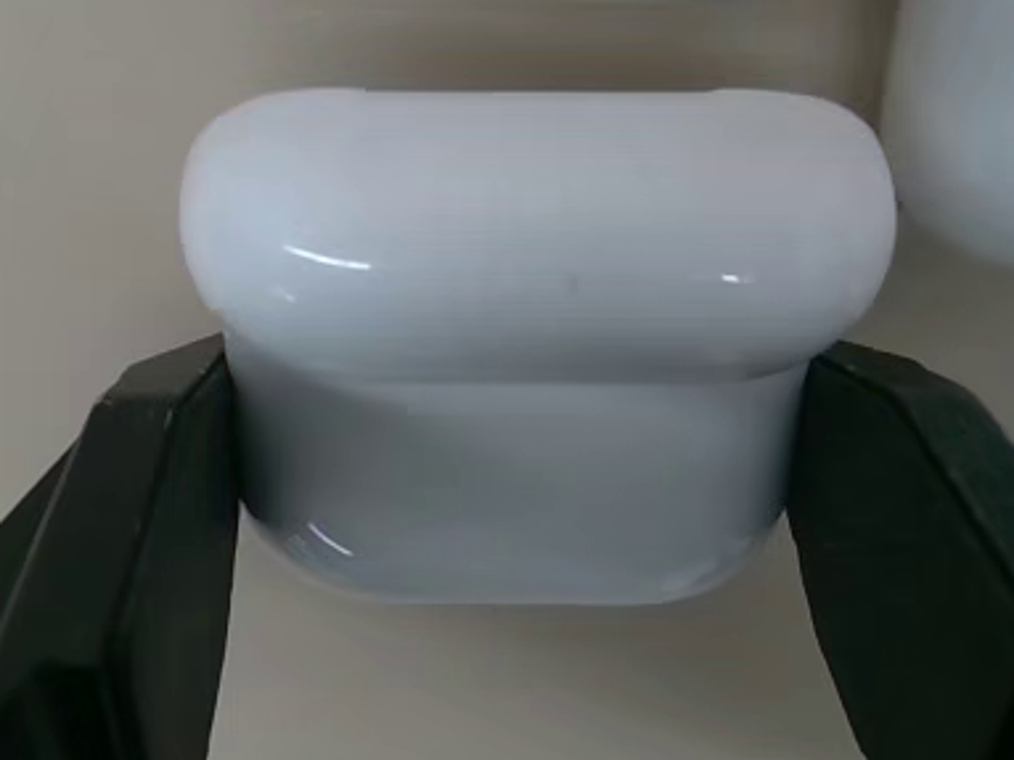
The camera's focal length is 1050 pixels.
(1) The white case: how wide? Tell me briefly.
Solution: Around 4.6 centimeters, I'd say.
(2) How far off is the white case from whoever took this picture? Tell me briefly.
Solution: 7.4 centimeters, roughly.
